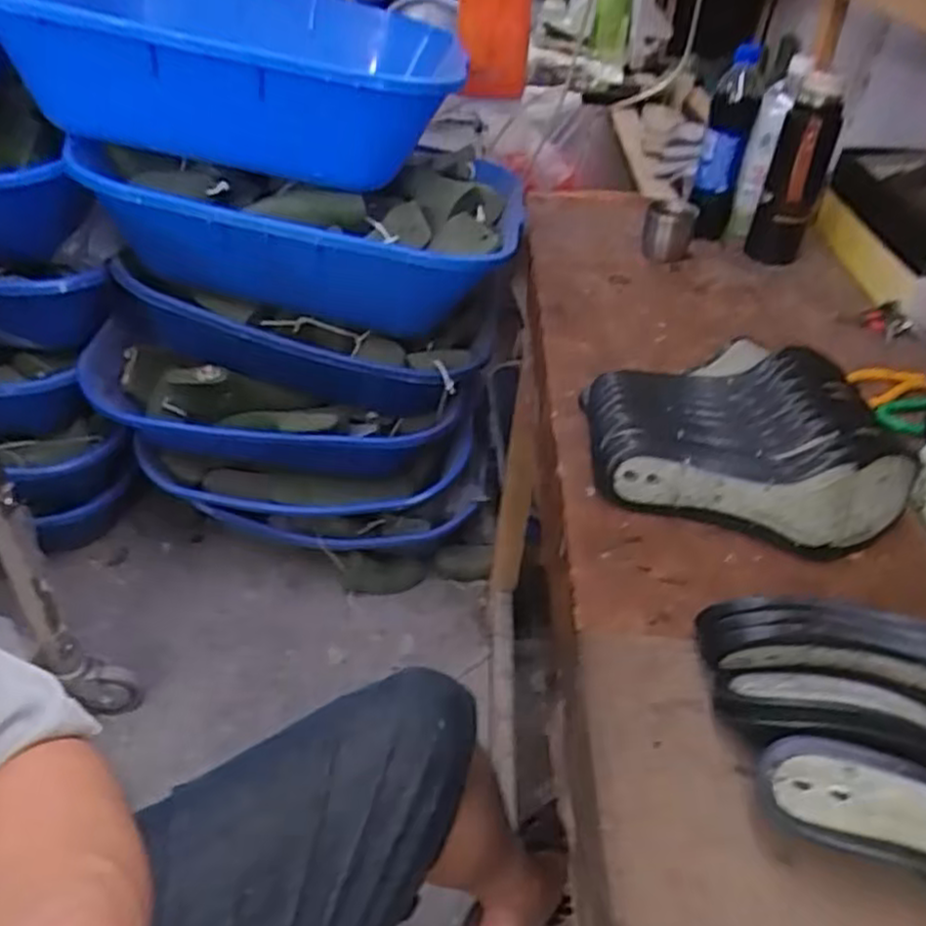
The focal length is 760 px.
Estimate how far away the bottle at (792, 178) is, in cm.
92.0
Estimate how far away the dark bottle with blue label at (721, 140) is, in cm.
95.8
